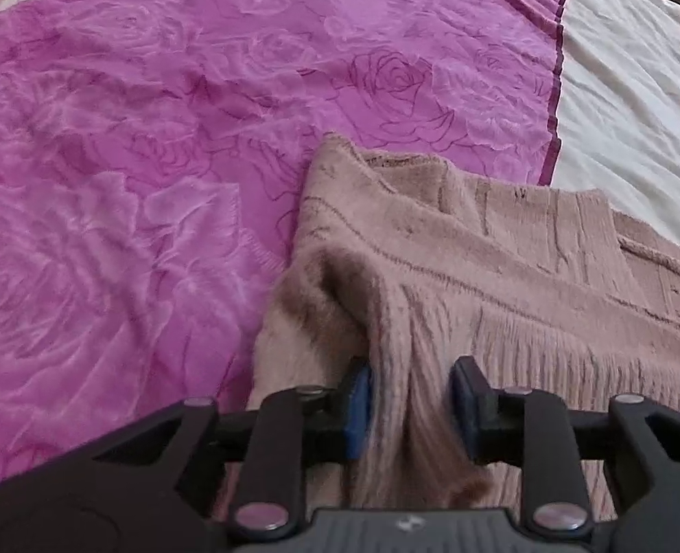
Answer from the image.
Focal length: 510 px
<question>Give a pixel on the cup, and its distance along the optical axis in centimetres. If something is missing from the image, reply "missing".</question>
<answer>missing</answer>
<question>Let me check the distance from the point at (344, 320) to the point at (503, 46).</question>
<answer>43.6 cm</answer>
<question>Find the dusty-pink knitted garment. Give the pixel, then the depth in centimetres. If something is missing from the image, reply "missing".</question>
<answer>(541, 275), 25.3 cm</answer>
